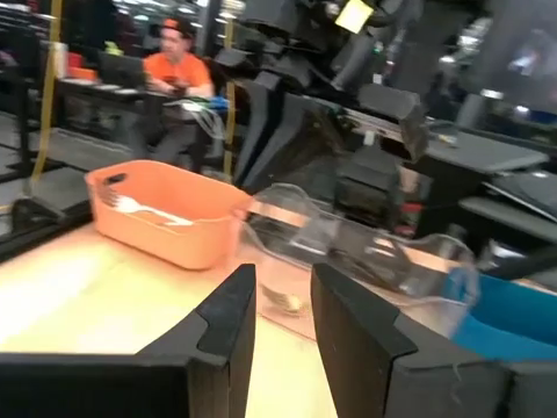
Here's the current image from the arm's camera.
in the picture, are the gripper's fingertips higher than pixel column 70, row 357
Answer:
yes
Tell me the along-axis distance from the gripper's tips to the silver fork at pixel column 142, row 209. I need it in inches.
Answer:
15.3 inches
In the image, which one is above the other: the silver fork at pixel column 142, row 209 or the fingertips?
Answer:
the silver fork at pixel column 142, row 209
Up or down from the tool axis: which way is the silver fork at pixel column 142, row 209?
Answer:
down
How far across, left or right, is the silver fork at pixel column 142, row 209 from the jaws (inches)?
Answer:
6.1 inches left
